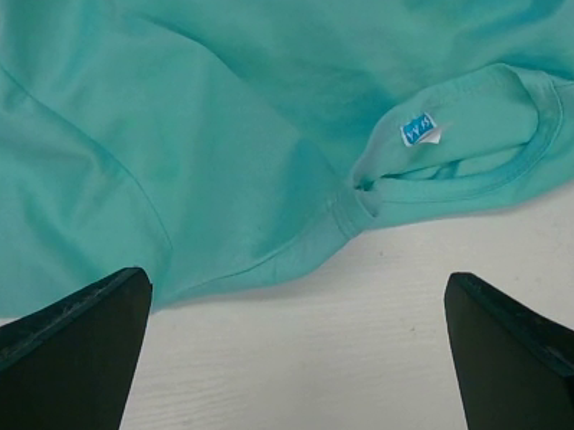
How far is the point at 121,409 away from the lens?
13.2 cm

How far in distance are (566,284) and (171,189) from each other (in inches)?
10.69

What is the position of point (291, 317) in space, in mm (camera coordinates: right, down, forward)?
(3, 62, 341)

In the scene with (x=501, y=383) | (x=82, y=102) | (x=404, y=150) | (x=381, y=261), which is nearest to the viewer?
(x=501, y=383)

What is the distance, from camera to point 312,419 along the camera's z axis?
34.8 centimetres

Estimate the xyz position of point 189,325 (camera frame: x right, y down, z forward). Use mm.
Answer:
(-57, 64, 330)

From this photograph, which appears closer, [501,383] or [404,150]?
[501,383]

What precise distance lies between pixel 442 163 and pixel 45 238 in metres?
0.234

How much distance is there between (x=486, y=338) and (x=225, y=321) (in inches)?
9.42

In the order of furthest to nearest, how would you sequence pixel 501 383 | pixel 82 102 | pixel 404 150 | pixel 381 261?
pixel 381 261, pixel 404 150, pixel 82 102, pixel 501 383

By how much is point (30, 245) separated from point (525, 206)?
304mm

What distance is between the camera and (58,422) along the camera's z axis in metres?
0.101

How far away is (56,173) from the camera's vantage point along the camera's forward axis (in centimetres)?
30.5

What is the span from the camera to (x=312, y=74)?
328mm

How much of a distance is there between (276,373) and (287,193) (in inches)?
4.68

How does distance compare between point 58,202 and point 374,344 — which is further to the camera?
point 374,344

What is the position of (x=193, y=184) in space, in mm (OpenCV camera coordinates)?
(-51, -17, 315)

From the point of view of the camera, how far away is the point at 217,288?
287 millimetres

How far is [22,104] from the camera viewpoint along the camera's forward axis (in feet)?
0.917

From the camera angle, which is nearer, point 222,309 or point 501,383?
point 501,383

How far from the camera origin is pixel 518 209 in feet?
1.207

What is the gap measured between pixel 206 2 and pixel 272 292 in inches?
6.65

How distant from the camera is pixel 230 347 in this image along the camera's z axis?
13.20 inches
